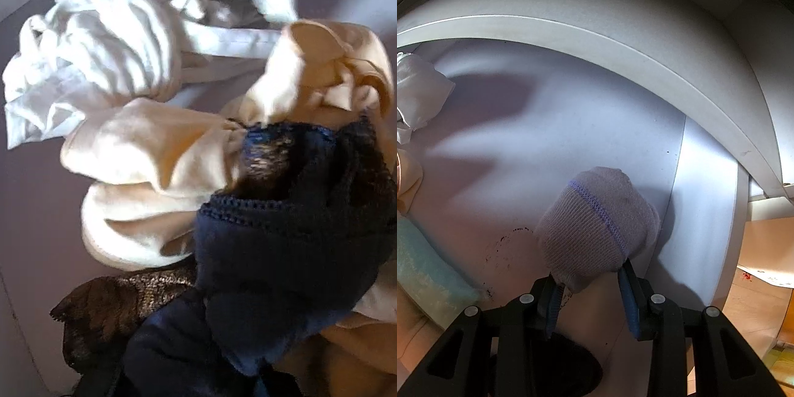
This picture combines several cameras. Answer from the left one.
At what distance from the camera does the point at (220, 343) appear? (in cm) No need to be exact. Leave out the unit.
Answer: 8
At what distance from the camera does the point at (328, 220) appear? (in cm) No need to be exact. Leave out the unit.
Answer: 7
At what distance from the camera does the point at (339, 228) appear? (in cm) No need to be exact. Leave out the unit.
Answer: 7
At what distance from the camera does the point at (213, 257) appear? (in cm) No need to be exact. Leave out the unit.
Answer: 8
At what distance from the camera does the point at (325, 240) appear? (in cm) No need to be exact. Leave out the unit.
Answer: 7
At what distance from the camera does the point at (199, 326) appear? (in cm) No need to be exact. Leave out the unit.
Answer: 8
